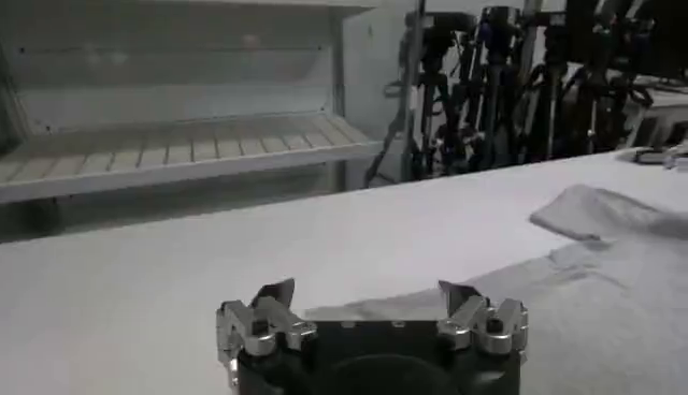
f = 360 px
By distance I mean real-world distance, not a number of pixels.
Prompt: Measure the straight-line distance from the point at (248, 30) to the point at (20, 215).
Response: about 81.1 centimeters

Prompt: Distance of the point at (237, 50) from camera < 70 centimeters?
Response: no

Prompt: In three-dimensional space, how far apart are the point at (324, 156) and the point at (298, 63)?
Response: about 42.7 centimeters

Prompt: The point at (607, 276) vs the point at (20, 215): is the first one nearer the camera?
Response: yes

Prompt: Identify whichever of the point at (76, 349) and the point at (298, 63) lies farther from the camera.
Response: the point at (298, 63)

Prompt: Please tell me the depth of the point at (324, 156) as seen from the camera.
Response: about 91.3 centimeters

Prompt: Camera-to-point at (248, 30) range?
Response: about 106.7 centimeters

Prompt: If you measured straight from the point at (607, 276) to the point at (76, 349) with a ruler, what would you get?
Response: about 50.2 centimeters

